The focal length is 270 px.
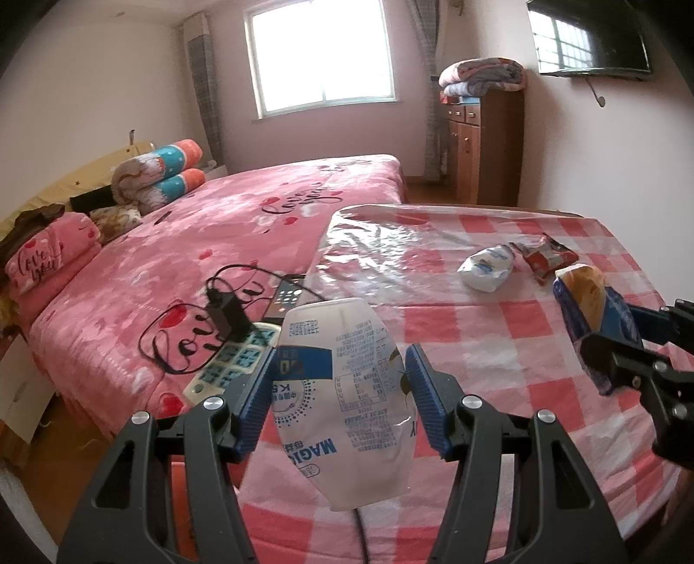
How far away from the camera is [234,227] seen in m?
0.807

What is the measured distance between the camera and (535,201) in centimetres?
117.8

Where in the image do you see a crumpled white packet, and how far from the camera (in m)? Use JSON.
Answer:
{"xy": [488, 267], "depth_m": 0.292}

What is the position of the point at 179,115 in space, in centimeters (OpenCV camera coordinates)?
(-174.0, -178.5, 200.8)

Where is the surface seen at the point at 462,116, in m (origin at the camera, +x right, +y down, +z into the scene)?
(0.829, -1.160, 1.447)

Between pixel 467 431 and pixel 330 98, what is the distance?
2883 millimetres

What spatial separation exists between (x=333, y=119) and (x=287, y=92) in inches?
24.29

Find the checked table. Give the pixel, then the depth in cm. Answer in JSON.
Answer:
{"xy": [499, 347], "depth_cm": 22.0}

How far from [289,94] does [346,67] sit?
0.656m

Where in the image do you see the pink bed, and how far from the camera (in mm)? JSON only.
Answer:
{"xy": [226, 226], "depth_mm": 839}

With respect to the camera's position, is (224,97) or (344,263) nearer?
(344,263)

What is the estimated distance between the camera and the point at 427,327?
0.255 metres

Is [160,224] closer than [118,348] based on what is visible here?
No

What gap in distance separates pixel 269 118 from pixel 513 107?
2.260m

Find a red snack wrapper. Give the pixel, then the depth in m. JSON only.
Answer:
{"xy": [549, 256], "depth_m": 0.283}

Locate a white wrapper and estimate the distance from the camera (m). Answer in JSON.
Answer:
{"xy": [347, 399], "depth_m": 0.099}

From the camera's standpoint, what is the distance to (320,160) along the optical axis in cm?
163.2

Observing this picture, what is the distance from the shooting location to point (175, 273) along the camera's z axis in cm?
63.8

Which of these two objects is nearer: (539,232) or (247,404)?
(247,404)

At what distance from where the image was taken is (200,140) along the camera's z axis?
7.628 feet

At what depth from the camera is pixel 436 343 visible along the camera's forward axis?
0.781 ft

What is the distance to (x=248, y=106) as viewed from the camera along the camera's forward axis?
7.308 ft
